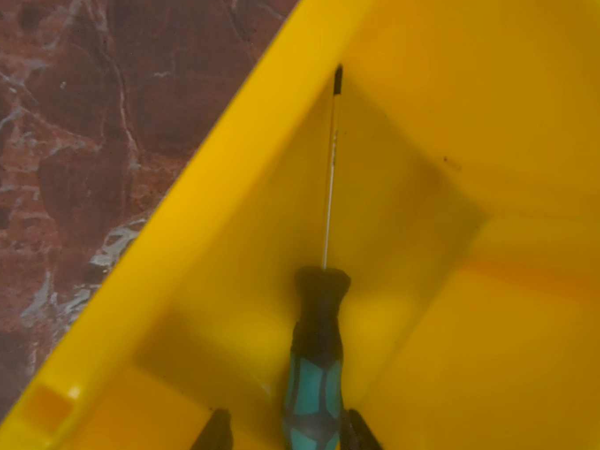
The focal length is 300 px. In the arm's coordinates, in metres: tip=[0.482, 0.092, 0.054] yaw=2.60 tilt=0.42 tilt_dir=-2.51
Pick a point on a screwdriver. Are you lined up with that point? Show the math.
Screwdriver: pixel (312, 398)
Going straight down, the gripper lands at: (271, 365)
Gap right in the picture ≈ 0.011 m
Gap up in the picture ≈ -0.001 m
Picture right, in the arm's axes = (cos(yaw), sin(yaw)) = (cos(2.60), sin(2.60)) = (-0.857, 0.516)
Picture up, in the arm's axes = (-sin(yaw), cos(yaw)) = (-0.516, -0.857)
Move = gap right · picture right + gap up · picture up = 0.011 · (-0.857, 0.516) + (-0.001) · (-0.516, -0.857) = (-0.009, 0.007) m
New position = tip + move = (0.482, 0.092) + (-0.009, 0.007) = (0.473, 0.099) m
Length of the move = √((-0.009)² + 0.007²) = 0.011 m
Lined up (within 0.02 m)? 0.011 < 0.02, so yes
